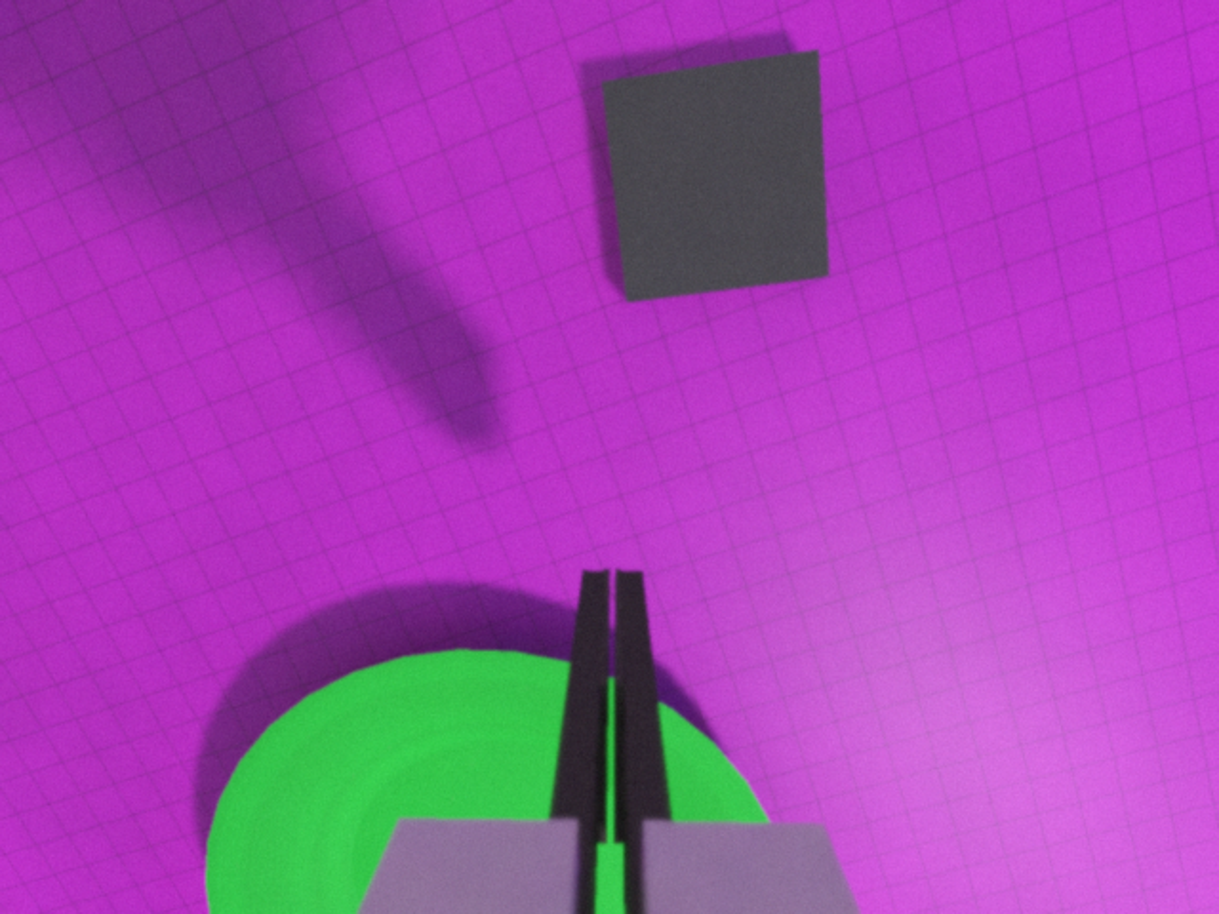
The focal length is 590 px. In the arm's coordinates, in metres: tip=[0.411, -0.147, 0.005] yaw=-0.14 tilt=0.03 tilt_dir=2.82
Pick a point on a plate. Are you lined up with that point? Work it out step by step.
Plate: pixel (421, 764)
Spot straight below the gripper: (617, 540)
Offset right in the image ~ -0.055 m
Offset up in the image ~ -0.067 m
Image right, in the arm's axes = (cos(yaw), sin(yaw)) = (cos(-0.14), sin(-0.14)) = (0.990, -0.140)
Image up, in the arm's axes = (-sin(yaw), cos(yaw)) = (0.140, 0.990)
Move = offset right * image right + offset up * image up = -0.055 * (0.990, -0.140) + (-0.067) * (0.140, 0.990) = (-0.064, -0.059) m
New position = tip + move = (0.411, -0.147) + (-0.064, -0.059) = (0.347, -0.206) m
Distance to move = sqrt((-0.064)**2 + (-0.059)**2) = 0.087 m
Lined up (within 0.02 m)? 0.087 >= 0.02, so no
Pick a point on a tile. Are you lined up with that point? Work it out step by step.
Tile: pixel (719, 176)
Spot straight below the gripper: (617, 540)
Offset right in the image ~ 0.022 m
Offset up in the image ~ 0.088 m
Image right, in the arm's axes = (cos(yaw), sin(yaw)) = (cos(-0.14), sin(-0.14)) = (0.990, -0.140)
Image up, in the arm's axes = (-sin(yaw), cos(yaw)) = (0.140, 0.990)
Move = offset right * image right + offset up * image up = 0.022 * (0.990, -0.140) + 0.088 * (0.140, 0.990) = (0.034, 0.084) m
New position = tip + move = (0.411, -0.147) + (0.034, 0.084) = (0.445, -0.063) m
Distance to move = sqrt(0.034**2 + 0.084**2) = 0.091 m
Lined up (within 0.02 m)? 0.091 >= 0.02, so no
